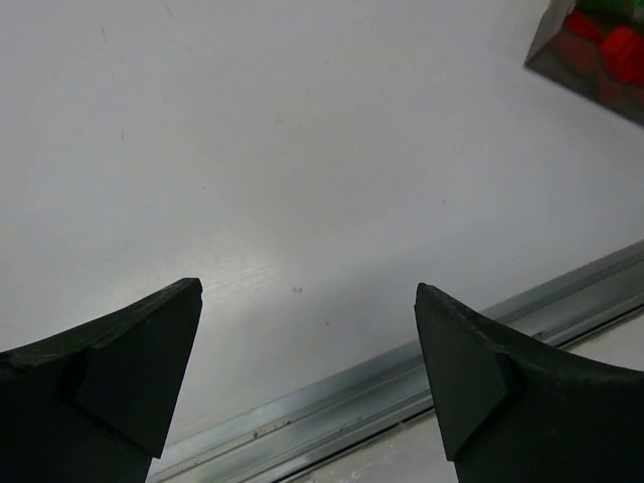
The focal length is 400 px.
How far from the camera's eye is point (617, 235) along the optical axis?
403mm

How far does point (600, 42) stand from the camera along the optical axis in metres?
0.40

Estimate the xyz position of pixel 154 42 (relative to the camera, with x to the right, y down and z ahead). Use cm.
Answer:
(-15.9, -19.2, 37.1)

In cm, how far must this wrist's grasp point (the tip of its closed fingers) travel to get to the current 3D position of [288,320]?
21.4

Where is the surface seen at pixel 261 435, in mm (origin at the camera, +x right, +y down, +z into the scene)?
(-54, 168, 348)

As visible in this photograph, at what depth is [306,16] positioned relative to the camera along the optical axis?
39.2cm

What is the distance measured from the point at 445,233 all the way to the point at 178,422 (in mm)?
295

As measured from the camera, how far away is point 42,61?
358mm

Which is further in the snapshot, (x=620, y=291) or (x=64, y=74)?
(x=620, y=291)

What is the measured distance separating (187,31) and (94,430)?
391mm

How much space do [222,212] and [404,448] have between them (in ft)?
0.87

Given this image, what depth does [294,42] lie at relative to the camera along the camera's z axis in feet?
1.27

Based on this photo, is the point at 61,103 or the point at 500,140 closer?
the point at 61,103

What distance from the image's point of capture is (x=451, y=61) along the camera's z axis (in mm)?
404

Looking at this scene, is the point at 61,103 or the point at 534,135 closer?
the point at 61,103

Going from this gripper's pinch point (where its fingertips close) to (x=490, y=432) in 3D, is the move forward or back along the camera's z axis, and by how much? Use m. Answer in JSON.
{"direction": "back", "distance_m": 0.067}

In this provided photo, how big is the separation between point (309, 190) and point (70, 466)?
12.30 inches

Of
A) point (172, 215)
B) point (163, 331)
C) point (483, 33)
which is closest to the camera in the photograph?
point (163, 331)

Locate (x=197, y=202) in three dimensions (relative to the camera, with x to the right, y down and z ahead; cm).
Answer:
(-11.3, -3.8, 35.9)

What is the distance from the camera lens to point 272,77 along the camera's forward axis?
14.97 inches

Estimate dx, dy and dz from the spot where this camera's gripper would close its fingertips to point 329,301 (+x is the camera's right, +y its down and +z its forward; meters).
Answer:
(0.013, 0.035, 0.213)

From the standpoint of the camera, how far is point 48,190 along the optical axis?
345mm

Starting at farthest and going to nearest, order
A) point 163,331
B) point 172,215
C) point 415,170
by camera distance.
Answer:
1. point 415,170
2. point 172,215
3. point 163,331

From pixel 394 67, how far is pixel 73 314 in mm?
377

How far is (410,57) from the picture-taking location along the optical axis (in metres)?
0.40

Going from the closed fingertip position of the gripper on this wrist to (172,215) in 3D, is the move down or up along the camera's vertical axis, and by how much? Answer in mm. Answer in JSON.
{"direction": "up", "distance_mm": 43}

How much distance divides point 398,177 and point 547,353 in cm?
31.7
